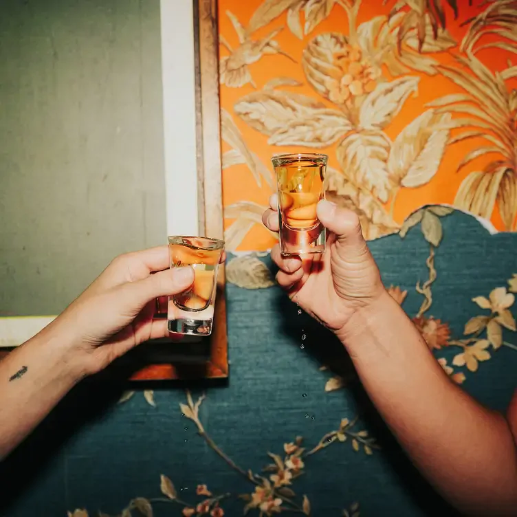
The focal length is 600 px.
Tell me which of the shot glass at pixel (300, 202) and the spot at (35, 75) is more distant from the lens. The spot at (35, 75)
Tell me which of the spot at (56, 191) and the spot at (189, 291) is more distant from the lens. The spot at (56, 191)
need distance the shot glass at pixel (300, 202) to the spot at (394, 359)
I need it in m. Roughly 0.195 m
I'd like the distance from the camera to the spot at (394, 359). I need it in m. Roughly 0.627 m
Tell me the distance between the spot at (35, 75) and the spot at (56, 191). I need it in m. Roughly 0.135 m
